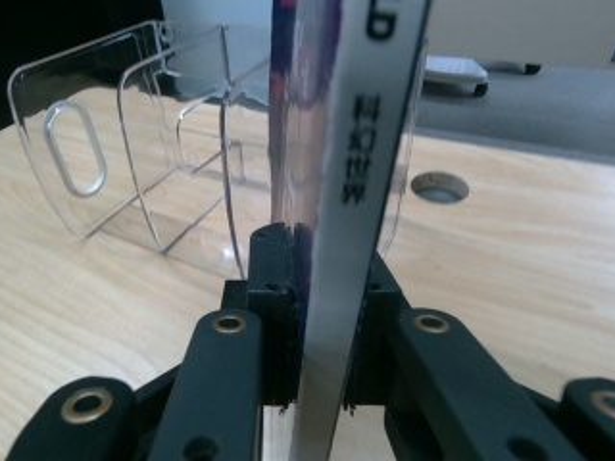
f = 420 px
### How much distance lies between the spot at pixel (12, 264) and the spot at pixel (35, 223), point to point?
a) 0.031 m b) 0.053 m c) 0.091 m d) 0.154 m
b

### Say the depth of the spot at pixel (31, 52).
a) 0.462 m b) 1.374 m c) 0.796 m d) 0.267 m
b

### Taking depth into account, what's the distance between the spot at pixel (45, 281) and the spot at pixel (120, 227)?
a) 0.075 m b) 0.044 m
a

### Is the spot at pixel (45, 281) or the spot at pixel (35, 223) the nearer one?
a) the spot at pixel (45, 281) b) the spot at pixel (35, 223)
a

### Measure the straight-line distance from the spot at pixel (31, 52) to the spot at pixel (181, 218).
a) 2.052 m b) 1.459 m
b

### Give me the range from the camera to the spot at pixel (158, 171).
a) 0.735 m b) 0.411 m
b

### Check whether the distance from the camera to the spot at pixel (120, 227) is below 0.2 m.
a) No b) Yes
a

